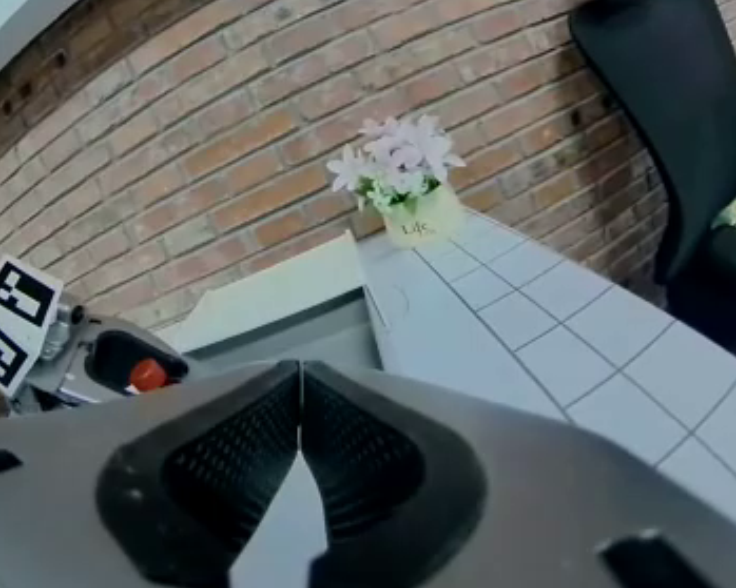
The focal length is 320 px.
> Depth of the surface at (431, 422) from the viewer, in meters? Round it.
0.07 m
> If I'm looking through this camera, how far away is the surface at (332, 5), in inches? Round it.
16 in
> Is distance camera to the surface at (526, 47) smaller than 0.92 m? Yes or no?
yes
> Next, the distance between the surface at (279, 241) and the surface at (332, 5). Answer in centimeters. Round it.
45 cm
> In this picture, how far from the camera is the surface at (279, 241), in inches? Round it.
23 in
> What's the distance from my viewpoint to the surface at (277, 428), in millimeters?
93 mm
